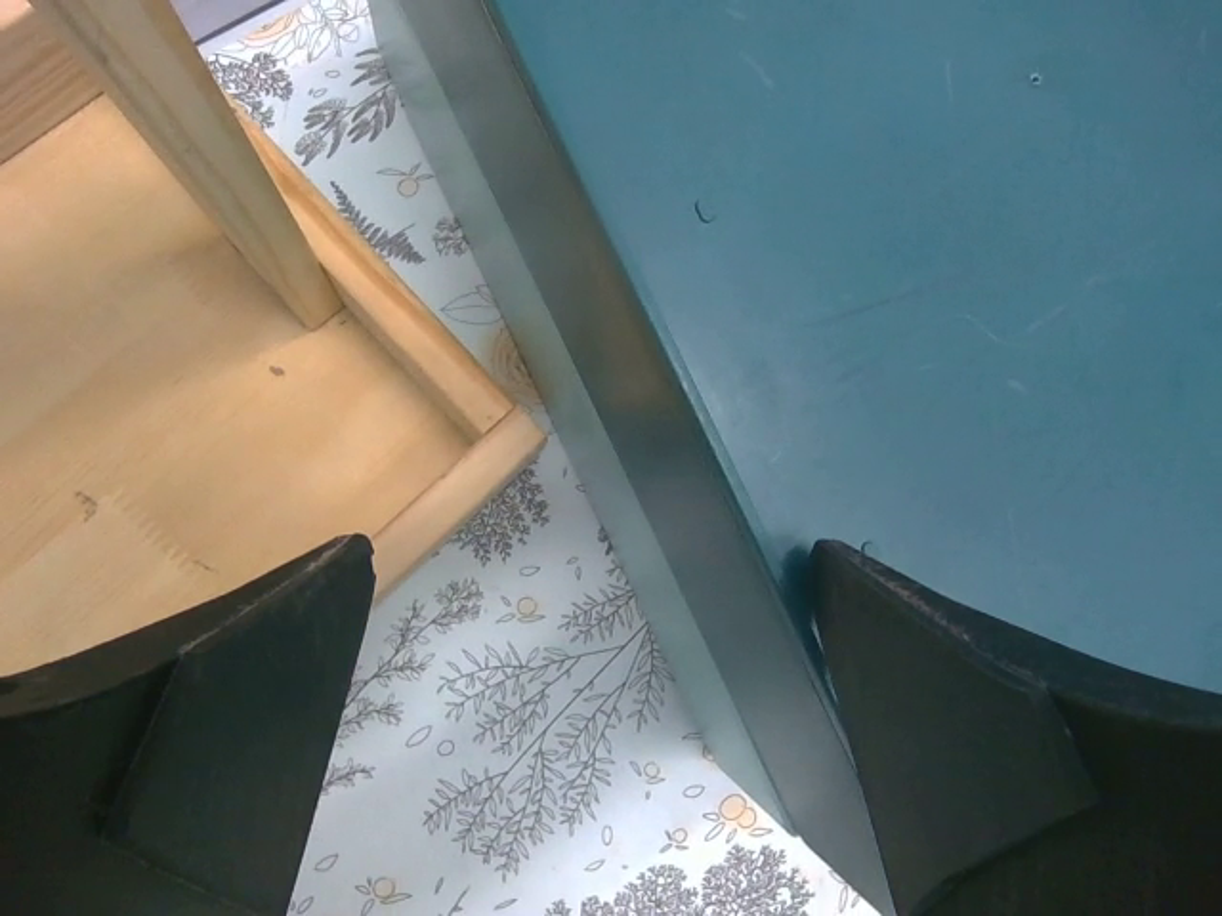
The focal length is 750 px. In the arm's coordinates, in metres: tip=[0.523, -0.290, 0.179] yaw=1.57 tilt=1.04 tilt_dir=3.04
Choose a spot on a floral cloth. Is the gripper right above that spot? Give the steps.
Floral cloth: pixel (524, 771)
Going straight down, the gripper lands at: (528, 568)
Error right in the picture ≈ 0.000 m
Error up in the picture ≈ -0.079 m
Picture right, in the arm's axes = (cos(yaw), sin(yaw)) = (cos(1.57), sin(1.57)) = (0.001, 1.000)
Picture up, in the arm's axes = (-sin(yaw), cos(yaw)) = (-1.000, 0.001)
Move = error right · picture right + error up · picture up = 0.000 · (0.001, 1.000) + (-0.079) · (-1.000, 0.001) = (0.079, 0.000) m
Goal = tip + move = (0.523, -0.290) + (0.079, 0.000) = (0.602, -0.290) m
Length of the move = √(0.079² + 0.000²) = 0.079 m
Lined up (within 0.02 m)? 0.079 ≥ 0.02, so no
